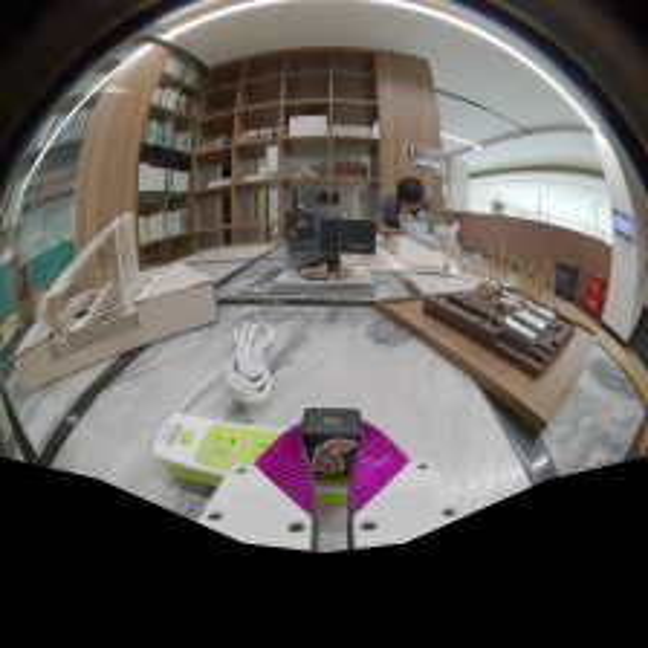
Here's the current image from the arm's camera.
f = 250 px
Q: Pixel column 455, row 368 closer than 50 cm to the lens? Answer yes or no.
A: yes
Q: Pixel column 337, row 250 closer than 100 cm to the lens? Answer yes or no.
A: yes
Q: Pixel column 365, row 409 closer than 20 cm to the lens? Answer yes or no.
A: no
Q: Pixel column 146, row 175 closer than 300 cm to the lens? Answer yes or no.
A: yes
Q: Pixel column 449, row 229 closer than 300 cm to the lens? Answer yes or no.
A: yes
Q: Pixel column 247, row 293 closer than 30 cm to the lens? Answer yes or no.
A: no
